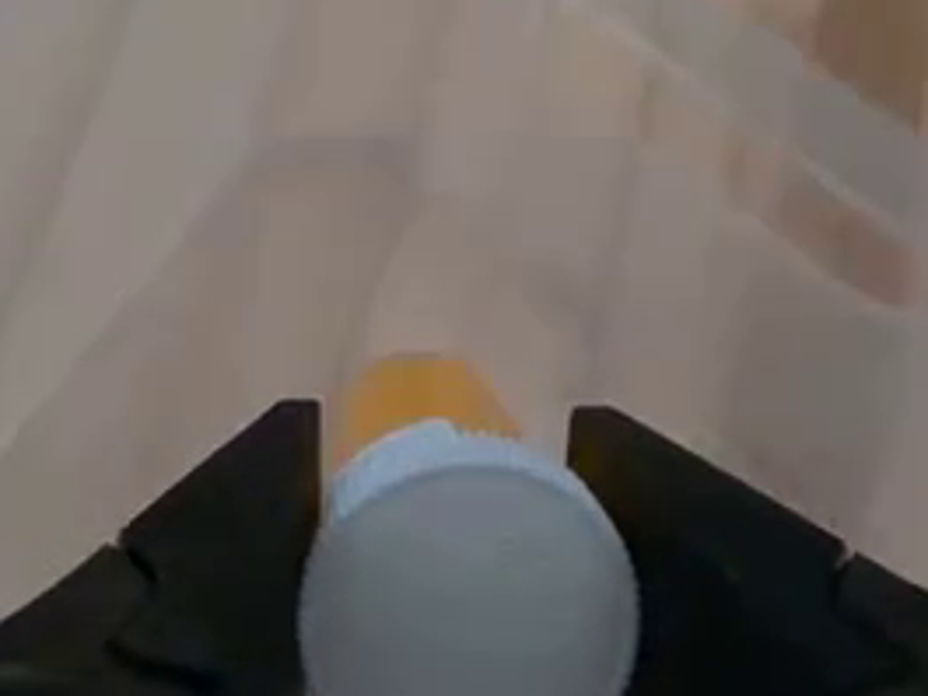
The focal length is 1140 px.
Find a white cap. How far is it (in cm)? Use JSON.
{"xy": [467, 596], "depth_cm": 8.1}
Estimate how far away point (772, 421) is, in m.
0.178
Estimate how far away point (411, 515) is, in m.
0.080
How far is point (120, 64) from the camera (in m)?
0.189
